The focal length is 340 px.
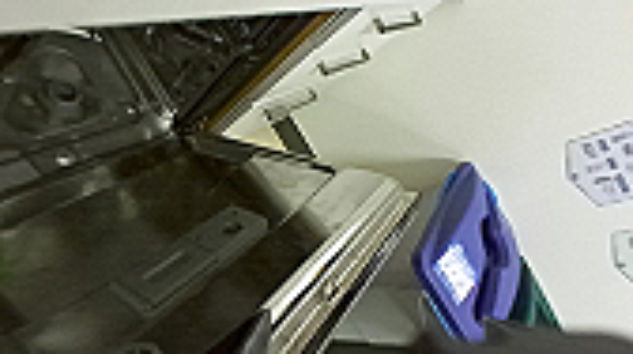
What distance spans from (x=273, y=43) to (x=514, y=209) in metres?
0.883

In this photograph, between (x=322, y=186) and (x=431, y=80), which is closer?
(x=322, y=186)

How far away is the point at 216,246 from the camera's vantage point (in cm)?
44.6

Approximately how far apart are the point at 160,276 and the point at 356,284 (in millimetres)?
242

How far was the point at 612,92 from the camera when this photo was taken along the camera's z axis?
838 millimetres

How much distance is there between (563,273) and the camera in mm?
1074

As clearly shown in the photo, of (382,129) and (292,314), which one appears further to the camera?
(382,129)

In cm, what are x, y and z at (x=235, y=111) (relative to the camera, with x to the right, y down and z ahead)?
(-19.4, -15.9, 82.0)

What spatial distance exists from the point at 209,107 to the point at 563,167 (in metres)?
0.969

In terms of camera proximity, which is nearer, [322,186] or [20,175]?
[322,186]

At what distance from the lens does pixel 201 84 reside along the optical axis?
2.637 feet

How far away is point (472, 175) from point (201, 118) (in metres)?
0.767

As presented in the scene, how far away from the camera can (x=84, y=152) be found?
30.01 inches

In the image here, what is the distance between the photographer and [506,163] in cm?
101.9

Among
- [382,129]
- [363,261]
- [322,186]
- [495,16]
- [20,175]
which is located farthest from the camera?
[382,129]

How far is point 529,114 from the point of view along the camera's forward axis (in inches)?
36.93

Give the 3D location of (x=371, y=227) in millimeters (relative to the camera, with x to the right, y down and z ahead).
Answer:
(81, 75, 504)

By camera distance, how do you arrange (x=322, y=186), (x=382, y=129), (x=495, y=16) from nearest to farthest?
(x=322, y=186)
(x=495, y=16)
(x=382, y=129)

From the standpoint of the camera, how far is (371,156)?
1.249 m

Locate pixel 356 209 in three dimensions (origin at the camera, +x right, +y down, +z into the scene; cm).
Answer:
(6.0, 4.8, 51.7)

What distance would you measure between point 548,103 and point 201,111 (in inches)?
35.64

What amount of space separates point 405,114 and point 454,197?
0.353 m

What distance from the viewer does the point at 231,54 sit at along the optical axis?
714mm
